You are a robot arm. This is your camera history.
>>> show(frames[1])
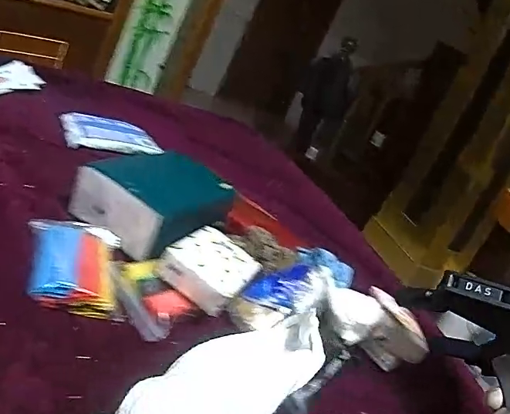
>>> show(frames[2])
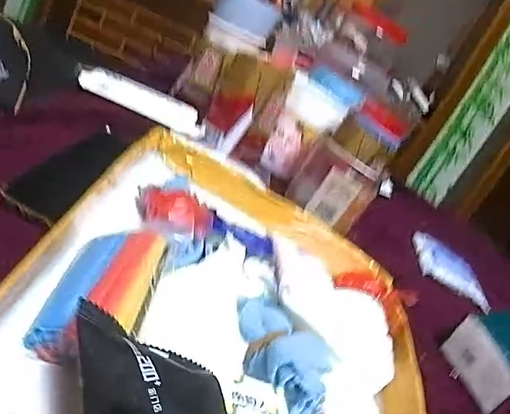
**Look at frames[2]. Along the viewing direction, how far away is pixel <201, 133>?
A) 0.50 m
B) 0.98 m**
A)

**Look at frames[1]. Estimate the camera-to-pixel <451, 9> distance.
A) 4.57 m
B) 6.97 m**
A)

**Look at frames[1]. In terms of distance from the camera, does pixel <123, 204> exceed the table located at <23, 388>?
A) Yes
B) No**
A)

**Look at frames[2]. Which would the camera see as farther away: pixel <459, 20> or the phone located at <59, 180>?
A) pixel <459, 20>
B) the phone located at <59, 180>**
A)

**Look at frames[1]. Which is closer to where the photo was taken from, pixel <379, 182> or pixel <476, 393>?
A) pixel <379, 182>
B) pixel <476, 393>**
B)

